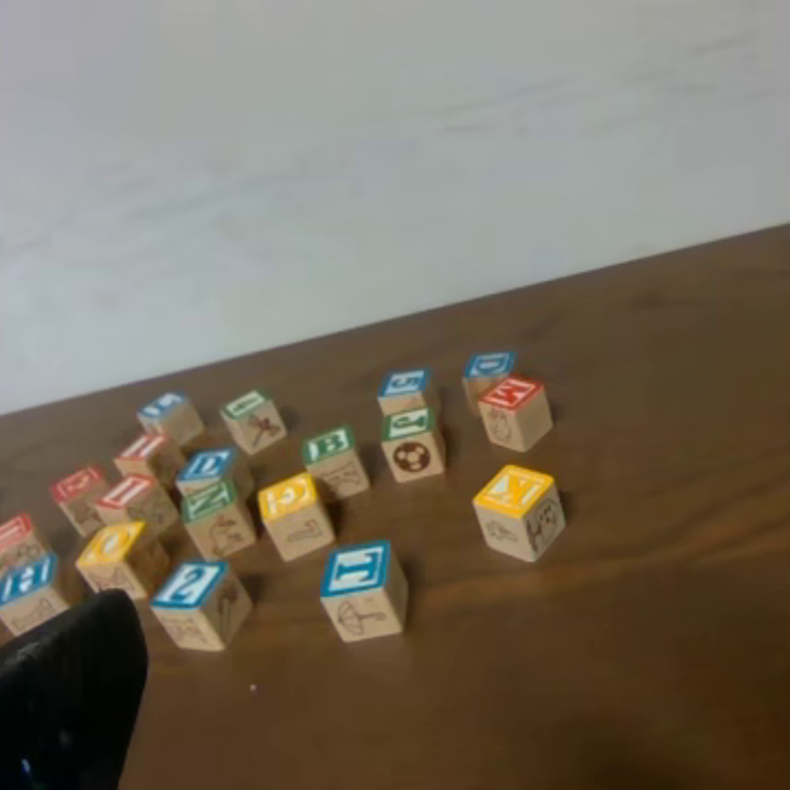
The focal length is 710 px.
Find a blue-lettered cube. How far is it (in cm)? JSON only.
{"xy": [200, 604], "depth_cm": 32.5}
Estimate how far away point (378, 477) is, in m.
0.429
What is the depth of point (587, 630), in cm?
29.6
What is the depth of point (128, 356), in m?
0.646
